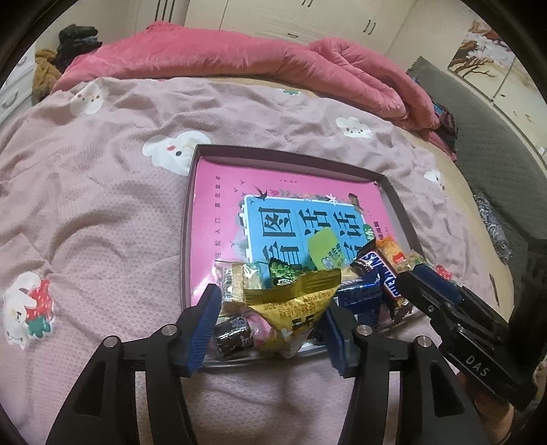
sensor-to-spot at pixel (120, 269) distance = 0.16 metres.
the spot at pixel (319, 194) camera range = 0.28 metres.
gold packet pixel = (294, 304)
